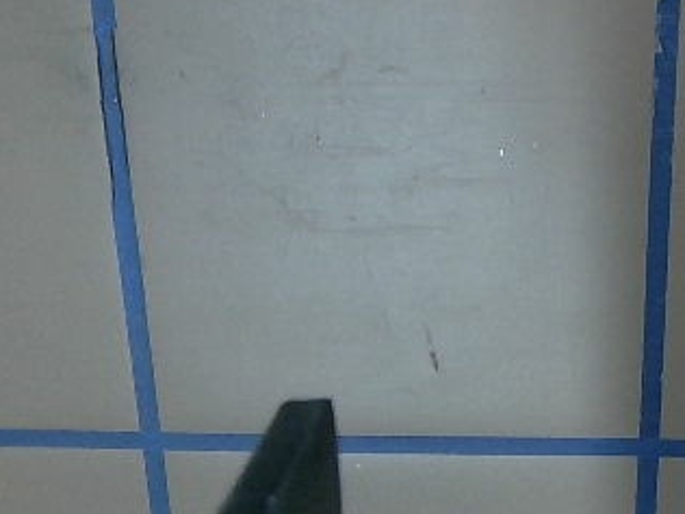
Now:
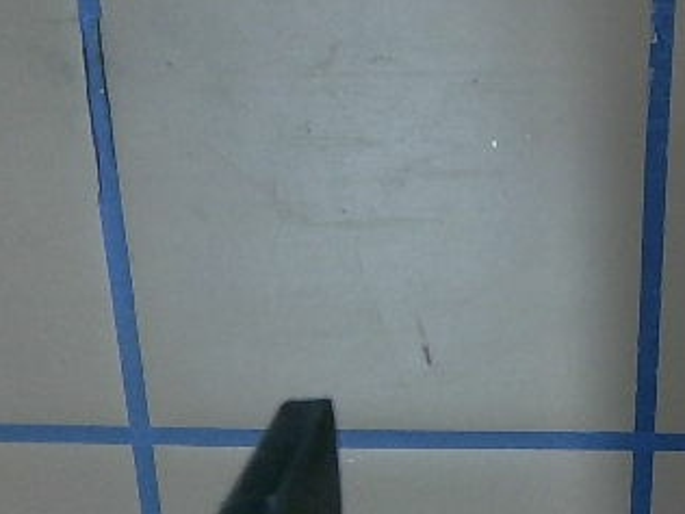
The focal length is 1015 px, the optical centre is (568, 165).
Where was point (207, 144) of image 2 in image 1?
[218, 152]
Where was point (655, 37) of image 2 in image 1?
[660, 48]
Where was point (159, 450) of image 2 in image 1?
[169, 455]
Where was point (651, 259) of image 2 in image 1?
[656, 266]
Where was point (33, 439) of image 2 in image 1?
[45, 443]
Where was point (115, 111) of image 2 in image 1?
[129, 120]
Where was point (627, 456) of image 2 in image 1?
[632, 462]
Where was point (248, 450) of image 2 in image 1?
[252, 452]
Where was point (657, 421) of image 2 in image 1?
[662, 427]
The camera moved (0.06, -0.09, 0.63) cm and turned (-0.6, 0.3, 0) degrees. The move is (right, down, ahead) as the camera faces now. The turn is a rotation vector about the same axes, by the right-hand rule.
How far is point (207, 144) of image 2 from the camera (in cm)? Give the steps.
In image 1: (218, 152)
Lens distortion: small
Corrected for the turn = (218, 152) rotated by (0.6, -0.3, 0) degrees = (212, 141)
Shift in x = 212 - 207 = 5 px, too small to triangulate
Estimated depth ≈ 43.8 cm
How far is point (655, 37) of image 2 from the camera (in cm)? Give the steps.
In image 1: (660, 48)
Lens distortion: small
Corrected for the turn = (660, 48) rotated by (0.6, -0.3, 0) degrees = (655, 37)
Shift in x = 655 - 655 = 0 px, too small to triangulate
Estimated depth ≈ 42.3 cm
